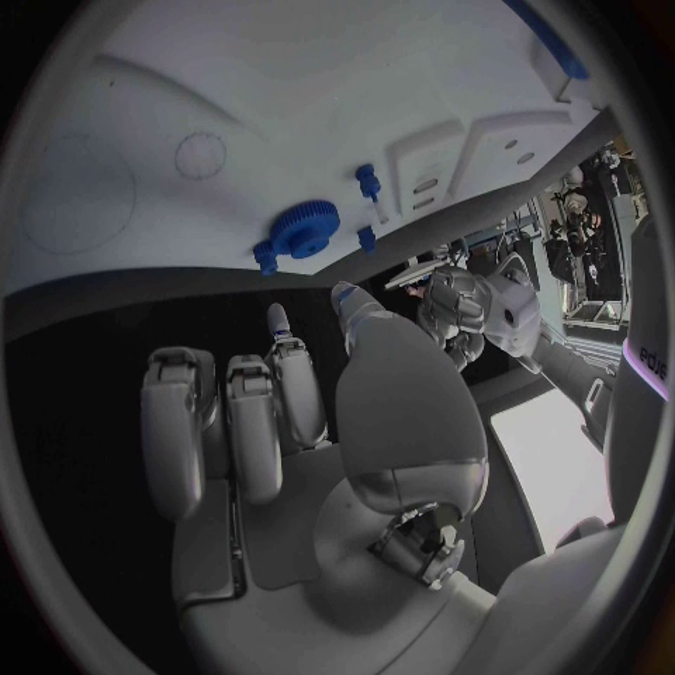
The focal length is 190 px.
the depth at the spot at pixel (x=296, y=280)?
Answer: I'd estimate 342 mm.
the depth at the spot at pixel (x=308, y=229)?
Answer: I'd estimate 135 mm.
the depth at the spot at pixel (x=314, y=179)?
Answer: I'd estimate 103 mm.
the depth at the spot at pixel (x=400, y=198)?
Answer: I'd estimate 150 mm.
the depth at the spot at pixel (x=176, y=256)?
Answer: I'd estimate 103 mm.
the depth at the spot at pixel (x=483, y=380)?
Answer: I'd estimate 2509 mm.
